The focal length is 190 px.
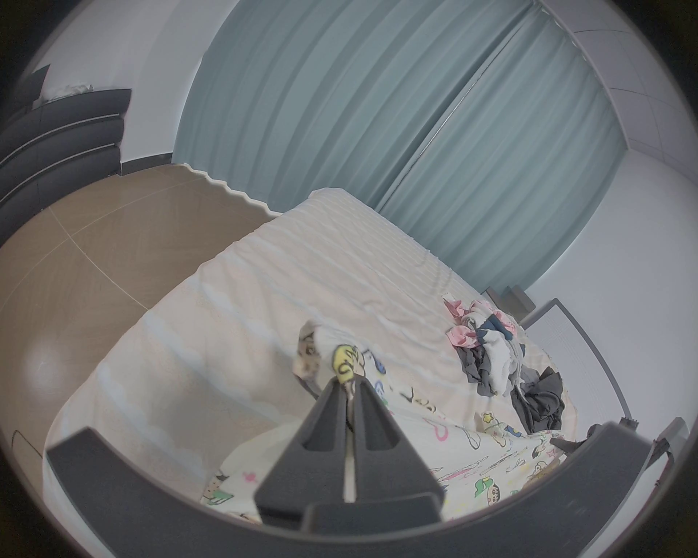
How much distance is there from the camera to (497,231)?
121.1 cm

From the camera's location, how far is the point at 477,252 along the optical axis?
1332mm

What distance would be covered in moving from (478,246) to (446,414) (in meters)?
1.44

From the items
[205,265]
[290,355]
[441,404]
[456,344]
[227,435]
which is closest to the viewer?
[227,435]

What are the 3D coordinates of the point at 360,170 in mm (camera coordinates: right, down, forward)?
(70, -690, 1096)

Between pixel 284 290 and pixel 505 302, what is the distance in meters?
2.14

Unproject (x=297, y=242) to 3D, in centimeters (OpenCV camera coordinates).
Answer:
(-11.0, -7.8, 39.2)

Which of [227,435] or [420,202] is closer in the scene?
[227,435]

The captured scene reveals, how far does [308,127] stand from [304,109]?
122mm

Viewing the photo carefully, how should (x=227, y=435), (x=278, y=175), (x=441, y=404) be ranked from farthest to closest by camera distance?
(x=278, y=175) → (x=441, y=404) → (x=227, y=435)

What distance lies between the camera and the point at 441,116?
0.81 meters

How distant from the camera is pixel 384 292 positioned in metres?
0.43

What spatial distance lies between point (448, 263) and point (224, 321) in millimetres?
1566

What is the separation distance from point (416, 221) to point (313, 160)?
2.630ft

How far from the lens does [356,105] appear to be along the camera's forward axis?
2.834ft

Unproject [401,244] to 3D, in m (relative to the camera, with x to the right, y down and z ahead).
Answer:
(0.235, -0.156, 0.828)

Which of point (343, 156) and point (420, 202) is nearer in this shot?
point (343, 156)

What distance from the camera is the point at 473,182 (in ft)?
3.40

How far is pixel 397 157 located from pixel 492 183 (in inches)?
27.54

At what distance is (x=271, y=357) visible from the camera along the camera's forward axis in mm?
194

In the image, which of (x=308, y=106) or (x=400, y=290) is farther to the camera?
(x=308, y=106)

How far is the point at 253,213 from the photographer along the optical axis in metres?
1.16

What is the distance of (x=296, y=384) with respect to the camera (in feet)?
0.61
